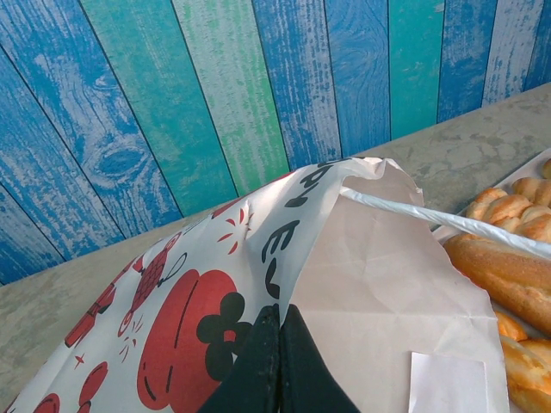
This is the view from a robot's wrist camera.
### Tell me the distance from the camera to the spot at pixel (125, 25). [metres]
0.387 metres

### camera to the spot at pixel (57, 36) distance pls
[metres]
0.372 metres

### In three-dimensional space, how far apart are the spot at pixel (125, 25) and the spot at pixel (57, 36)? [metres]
0.074 metres

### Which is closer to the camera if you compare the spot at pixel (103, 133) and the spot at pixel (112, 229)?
the spot at pixel (103, 133)

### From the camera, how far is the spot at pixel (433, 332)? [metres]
0.196 metres

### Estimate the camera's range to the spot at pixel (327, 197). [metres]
0.115 metres

